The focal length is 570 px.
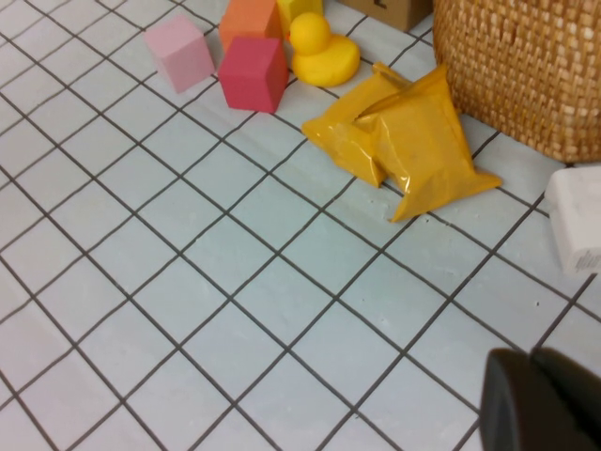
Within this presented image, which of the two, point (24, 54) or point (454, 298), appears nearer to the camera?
point (454, 298)

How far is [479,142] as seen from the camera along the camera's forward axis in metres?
0.37

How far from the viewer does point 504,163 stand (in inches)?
14.10

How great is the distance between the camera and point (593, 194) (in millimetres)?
306

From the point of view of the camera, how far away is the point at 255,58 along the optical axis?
0.39 meters

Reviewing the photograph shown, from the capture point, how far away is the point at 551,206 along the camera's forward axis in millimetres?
326

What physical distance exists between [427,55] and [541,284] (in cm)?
19.3

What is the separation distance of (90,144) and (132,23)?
0.441 feet

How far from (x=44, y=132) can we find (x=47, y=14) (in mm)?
150

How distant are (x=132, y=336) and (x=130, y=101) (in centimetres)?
19.7

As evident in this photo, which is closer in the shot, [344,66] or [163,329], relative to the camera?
[163,329]

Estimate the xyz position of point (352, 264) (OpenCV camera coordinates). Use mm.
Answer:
(32, 15, 335)

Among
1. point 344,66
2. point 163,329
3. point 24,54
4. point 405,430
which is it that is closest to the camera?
point 405,430

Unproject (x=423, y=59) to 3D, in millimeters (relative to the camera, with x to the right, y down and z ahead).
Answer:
(91, -130, 416)

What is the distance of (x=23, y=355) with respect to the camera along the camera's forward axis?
0.34 meters

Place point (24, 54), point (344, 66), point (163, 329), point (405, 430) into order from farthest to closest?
point (24, 54)
point (344, 66)
point (163, 329)
point (405, 430)

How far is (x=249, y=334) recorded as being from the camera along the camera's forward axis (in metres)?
0.32

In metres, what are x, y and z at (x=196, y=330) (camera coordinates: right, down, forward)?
(-0.058, 0.053, 0.328)

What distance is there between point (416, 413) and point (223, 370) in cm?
10.4

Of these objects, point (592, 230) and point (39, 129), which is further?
point (39, 129)

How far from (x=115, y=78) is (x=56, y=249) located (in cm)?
15.8

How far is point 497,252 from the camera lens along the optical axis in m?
0.33

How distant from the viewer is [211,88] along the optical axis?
0.43 meters
